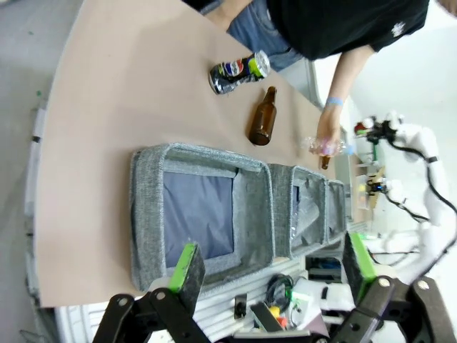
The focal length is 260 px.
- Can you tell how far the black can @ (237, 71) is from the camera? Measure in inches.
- Approx. 20.1 inches
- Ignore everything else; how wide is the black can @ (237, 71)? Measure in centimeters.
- Approx. 5.1 centimeters
